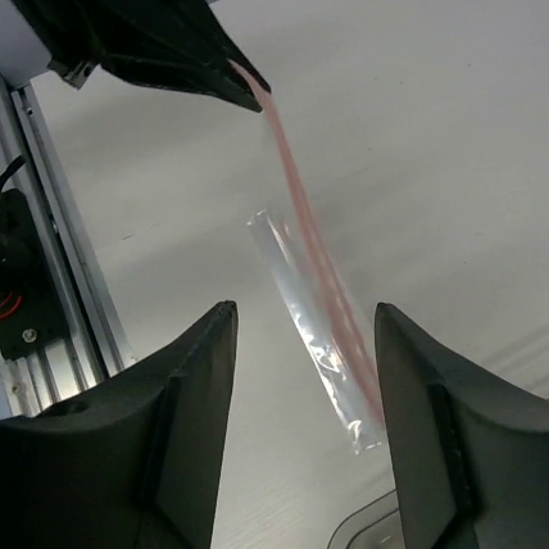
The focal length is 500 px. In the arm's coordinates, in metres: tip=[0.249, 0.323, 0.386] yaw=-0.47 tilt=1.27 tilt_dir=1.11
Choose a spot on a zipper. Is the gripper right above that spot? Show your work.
Zipper: at (295, 196)
Spot straight below the gripper: (325, 415)
Error right in the image ≈ -0.028 m
Error up in the image ≈ 0.239 m
Image right, in the arm's axes = (cos(yaw), sin(yaw)) = (cos(-0.47), sin(-0.47)) = (0.892, -0.453)
Image up, in the arm's axes = (-sin(yaw), cos(yaw)) = (0.453, 0.892)
Move = error right × image right + error up × image up = -0.028 × (0.892, -0.453) + 0.239 × (0.453, 0.892) = (0.083, 0.226) m
Goal = tip + move = (0.249, 0.323) + (0.083, 0.226) = (0.332, 0.549) m
Length of the move = √(0.083² + 0.226²) = 0.241 m
Lined up (within 0.02 m)? 0.241 ≥ 0.02, so no
